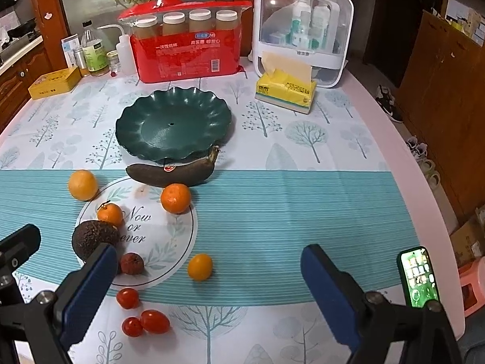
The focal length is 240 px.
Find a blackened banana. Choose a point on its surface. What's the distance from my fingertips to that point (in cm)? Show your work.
Where the fingertips would meet: pixel (210, 244), depth ~ 12.9 cm
Blackened banana: pixel (172, 172), depth ~ 38.2 cm
Forward = object depth - fingertip depth = 38.2 - 12.9 = 25.3 cm
Right of the fingertips ~ -5.9 cm
Down from the fingertips ~ -4.4 cm
Total distance = sqrt(forward**2 + right**2 + down**2) = sqrt(25.3**2 + (-5.9)**2 + (-4.4)**2) = 26.3 cm
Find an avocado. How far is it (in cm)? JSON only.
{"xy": [90, 238], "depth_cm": 28.7}
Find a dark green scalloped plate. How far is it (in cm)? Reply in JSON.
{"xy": [144, 126], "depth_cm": 49.7}
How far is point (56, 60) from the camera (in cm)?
73.9
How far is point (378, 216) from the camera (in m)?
0.34
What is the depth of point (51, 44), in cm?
68.3
